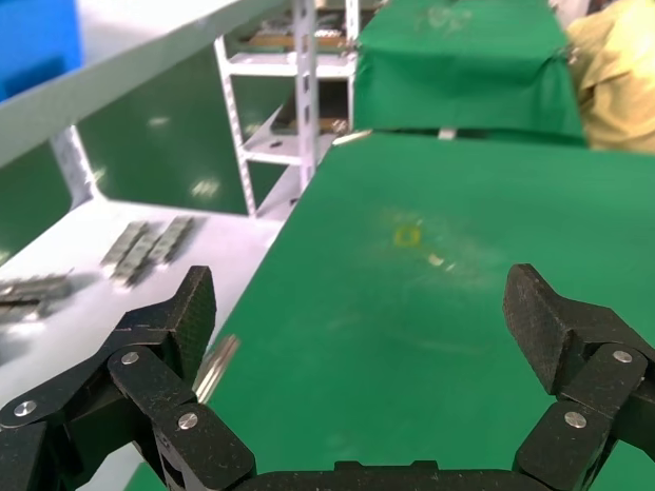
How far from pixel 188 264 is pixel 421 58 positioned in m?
0.920

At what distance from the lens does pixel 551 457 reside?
77mm

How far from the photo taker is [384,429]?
1.196 ft

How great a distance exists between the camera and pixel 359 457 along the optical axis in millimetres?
346

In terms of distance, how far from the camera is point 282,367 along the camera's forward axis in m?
0.415

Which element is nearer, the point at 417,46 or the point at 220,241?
the point at 220,241

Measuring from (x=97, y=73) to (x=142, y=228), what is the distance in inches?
20.95

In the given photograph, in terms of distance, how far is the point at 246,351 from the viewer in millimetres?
431

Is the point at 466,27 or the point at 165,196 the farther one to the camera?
the point at 165,196

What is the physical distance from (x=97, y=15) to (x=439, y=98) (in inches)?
43.52

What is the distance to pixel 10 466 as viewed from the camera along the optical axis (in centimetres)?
7.8

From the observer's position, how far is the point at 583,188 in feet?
2.108

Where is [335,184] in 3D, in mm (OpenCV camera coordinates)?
(12, -87, 662)

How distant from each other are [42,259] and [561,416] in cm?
80.1

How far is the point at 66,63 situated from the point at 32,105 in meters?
0.033

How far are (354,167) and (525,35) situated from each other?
950 mm

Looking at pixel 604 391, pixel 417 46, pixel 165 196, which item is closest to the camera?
pixel 604 391

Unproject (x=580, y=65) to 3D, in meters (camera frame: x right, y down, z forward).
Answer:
(0.711, -0.506, 1.286)

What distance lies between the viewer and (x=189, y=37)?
1.121 ft

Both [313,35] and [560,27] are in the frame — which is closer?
[313,35]

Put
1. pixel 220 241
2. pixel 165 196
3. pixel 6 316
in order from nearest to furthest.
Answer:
pixel 6 316 → pixel 220 241 → pixel 165 196

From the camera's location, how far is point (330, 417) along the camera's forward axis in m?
0.374

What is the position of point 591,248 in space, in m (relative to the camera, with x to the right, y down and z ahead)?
(0.310, 0.003, 0.539)
